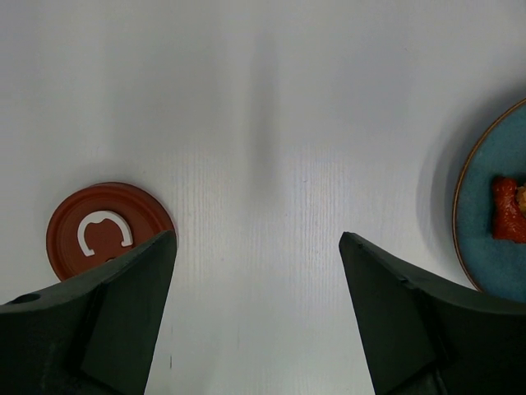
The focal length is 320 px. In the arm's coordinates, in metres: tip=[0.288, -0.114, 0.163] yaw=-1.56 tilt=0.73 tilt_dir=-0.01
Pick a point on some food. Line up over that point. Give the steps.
Food: pixel (508, 197)
Where the gripper would land: (258, 199)
Error right in the image ≈ 0.217 m
Error up in the image ≈ 0.009 m
Image right, in the arm's axes = (cos(yaw), sin(yaw)) = (cos(-1.56), sin(-1.56)) = (0.011, -1.000)
Image up, in the arm's axes = (-sin(yaw), cos(yaw)) = (1.000, 0.011)
Move = error right × image right + error up × image up = 0.217 × (0.011, -1.000) + 0.009 × (1.000, 0.011) = (0.011, -0.217) m
Goal = tip + move = (0.288, -0.114) + (0.011, -0.217) = (0.299, -0.331) m
Distance to move = √(0.011² + (-0.217)²) = 0.217 m
Lined up already (within 0.02 m)? 0.217 ≥ 0.02, so no
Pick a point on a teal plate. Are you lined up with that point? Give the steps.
Teal plate: pixel (494, 263)
Where the gripper would land: (258, 199)
Error right in the image ≈ 0.220 m
Error up in the image ≈ -0.055 m
Image right, in the arm's axes = (cos(yaw), sin(yaw)) = (cos(-1.56), sin(-1.56)) = (0.011, -1.000)
Image up, in the arm's axes = (-sin(yaw), cos(yaw)) = (1.000, 0.011)
Move = error right × image right + error up × image up = 0.220 × (0.011, -1.000) + (-0.055) × (1.000, 0.011) = (-0.053, -0.221) m
Goal = tip + move = (0.288, -0.114) + (-0.053, -0.221) = (0.235, -0.335) m
Distance to move = √((-0.053)² + (-0.221)²) = 0.227 m
Lined up (within 0.02 m)? 0.227 ≥ 0.02, so no
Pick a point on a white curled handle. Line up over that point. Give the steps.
White curled handle: pixel (95, 217)
Where the gripper would land: (258, 199)
Error right in the image ≈ -0.146 m
Error up in the image ≈ -0.016 m
Image right, in the arm's axes = (cos(yaw), sin(yaw)) = (cos(-1.56), sin(-1.56)) = (0.011, -1.000)
Image up, in the arm's axes = (-sin(yaw), cos(yaw)) = (1.000, 0.011)
Move = error right × image right + error up × image up = -0.146 × (0.011, -1.000) + (-0.016) × (1.000, 0.011) = (-0.018, 0.146) m
Goal = tip + move = (0.288, -0.114) + (-0.018, 0.146) = (0.270, 0.032) m
Distance to move = √((-0.018)² + 0.146²) = 0.147 m
Lined up already (within 0.02 m)? 0.147 ≥ 0.02, so no
